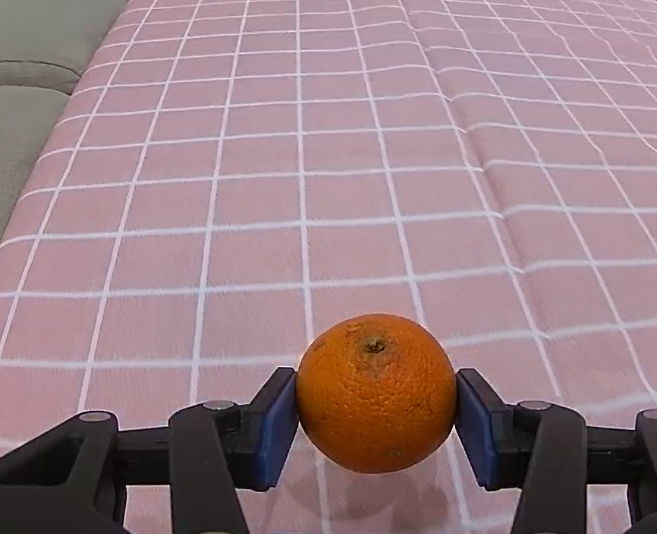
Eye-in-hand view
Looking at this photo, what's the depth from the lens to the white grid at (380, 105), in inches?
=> About 13.9 inches from the camera.
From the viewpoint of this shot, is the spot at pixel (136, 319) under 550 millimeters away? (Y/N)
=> Y.
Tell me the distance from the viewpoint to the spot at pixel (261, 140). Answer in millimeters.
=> That's 327 millimeters.
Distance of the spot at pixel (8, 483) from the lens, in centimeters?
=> That's 7.7 centimeters.
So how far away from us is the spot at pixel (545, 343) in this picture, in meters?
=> Approximately 0.227 meters.
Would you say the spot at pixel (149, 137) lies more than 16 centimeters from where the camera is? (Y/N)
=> Y.
